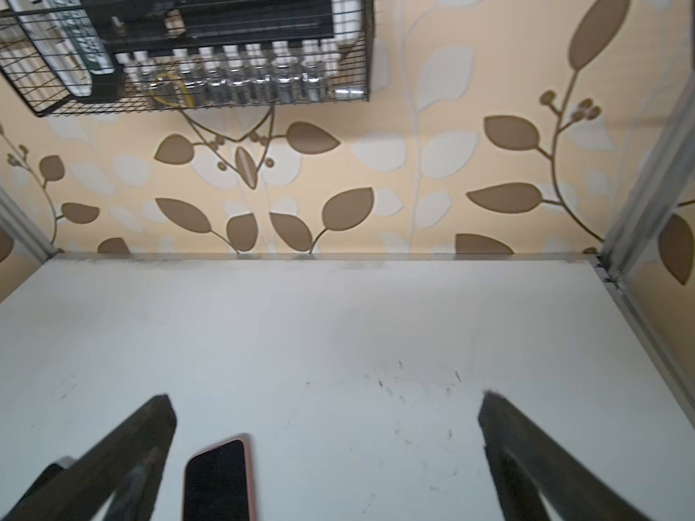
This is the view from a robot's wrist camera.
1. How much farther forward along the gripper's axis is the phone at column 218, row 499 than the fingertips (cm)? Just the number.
12.2
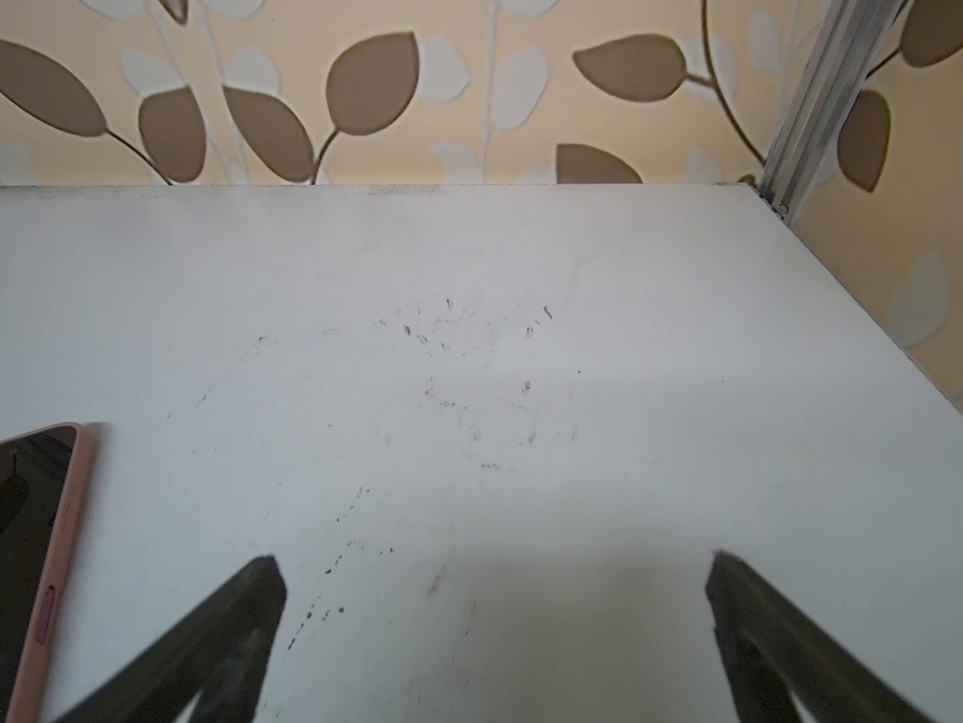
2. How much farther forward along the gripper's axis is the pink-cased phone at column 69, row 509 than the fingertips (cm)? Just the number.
8.4
